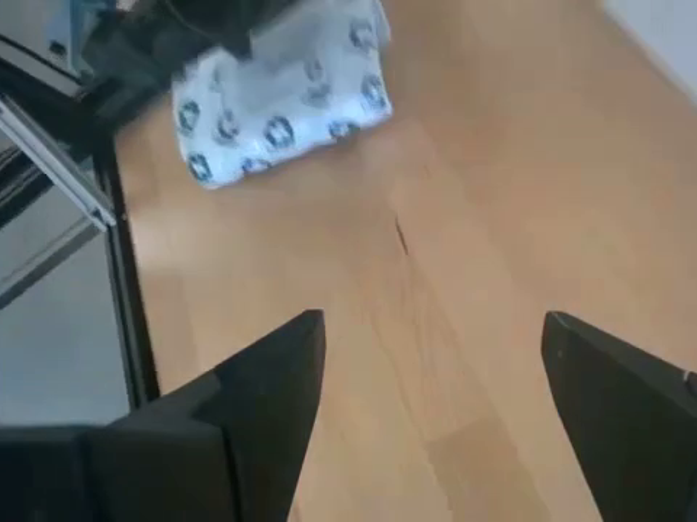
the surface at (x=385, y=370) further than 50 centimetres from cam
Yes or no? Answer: no
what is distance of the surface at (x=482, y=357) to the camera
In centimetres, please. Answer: I'd say 26.7 centimetres.
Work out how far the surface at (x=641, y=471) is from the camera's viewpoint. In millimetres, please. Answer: The camera is 67 millimetres from the surface at (x=641, y=471).
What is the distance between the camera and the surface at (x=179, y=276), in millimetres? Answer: The camera is 410 millimetres from the surface at (x=179, y=276).
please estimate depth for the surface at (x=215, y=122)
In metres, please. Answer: The camera is 0.369 metres from the surface at (x=215, y=122).
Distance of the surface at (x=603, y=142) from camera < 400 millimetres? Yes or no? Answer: yes
